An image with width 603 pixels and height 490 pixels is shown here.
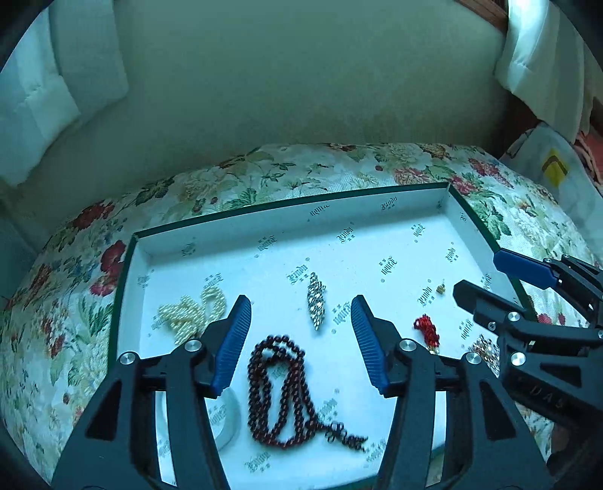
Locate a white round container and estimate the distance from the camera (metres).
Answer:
(226, 418), 0.115 metres

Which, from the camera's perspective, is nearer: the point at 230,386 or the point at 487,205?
the point at 230,386

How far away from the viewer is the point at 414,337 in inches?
5.95

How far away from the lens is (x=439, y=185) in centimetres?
21.3

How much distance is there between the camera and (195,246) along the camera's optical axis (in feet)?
0.669

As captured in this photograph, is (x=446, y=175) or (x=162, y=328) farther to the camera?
(x=446, y=175)

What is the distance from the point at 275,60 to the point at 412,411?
413 millimetres

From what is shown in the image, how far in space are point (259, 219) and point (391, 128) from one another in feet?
1.254

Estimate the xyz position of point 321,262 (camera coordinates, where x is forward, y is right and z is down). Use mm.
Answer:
(197, 17, 16)

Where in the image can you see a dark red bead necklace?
(281, 396)

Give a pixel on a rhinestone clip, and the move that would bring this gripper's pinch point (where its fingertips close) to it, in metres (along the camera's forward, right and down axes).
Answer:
[317, 302], offset (0.038, 0.012, 0.008)

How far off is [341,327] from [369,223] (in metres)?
0.108

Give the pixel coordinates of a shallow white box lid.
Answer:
(264, 226)

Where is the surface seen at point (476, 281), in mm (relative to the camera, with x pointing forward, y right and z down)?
(176, 169, 36)

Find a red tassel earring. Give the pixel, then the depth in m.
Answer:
[428,332], 0.145 m

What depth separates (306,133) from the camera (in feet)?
1.293

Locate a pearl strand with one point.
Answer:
(192, 313)

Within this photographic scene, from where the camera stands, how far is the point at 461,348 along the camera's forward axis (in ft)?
0.460

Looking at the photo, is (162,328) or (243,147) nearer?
(162,328)

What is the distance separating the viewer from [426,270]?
0.615ft

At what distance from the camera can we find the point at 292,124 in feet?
1.228

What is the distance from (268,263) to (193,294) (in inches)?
2.80

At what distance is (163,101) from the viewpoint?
273 millimetres
